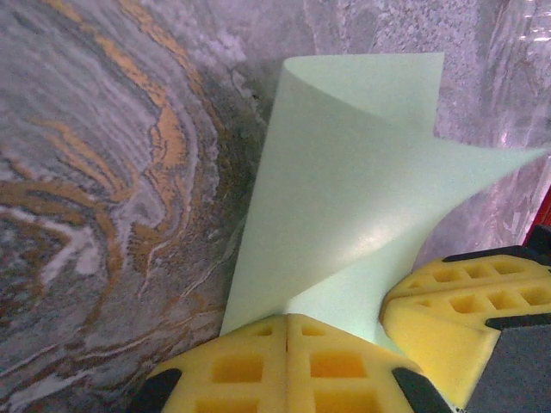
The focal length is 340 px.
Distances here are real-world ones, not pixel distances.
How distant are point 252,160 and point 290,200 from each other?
14 millimetres

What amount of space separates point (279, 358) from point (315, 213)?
0.04 metres

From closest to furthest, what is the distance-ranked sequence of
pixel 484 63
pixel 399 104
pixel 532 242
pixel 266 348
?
pixel 266 348 < pixel 399 104 < pixel 484 63 < pixel 532 242

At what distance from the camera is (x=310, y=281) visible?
9.6cm

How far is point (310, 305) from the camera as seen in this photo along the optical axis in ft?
0.33

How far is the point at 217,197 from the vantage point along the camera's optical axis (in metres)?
0.07

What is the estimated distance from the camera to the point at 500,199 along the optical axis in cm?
23.0

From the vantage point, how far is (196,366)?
0.07 metres

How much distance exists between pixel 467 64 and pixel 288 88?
3.94 inches

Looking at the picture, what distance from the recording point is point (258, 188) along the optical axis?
0.07m

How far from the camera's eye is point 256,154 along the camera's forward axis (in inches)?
2.78

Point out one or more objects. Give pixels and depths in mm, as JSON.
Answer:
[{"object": "sheet", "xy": [344, 198], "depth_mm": 94}]

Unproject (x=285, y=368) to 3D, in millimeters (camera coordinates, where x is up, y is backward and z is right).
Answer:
(-30, -63, 1)

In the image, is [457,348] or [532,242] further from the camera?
[532,242]

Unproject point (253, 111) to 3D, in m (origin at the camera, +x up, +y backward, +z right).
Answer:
(0.019, -0.067, -0.005)

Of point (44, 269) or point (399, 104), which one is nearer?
point (44, 269)

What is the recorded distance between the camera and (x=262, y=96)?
67 mm

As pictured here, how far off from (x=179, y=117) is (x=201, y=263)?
0.095ft
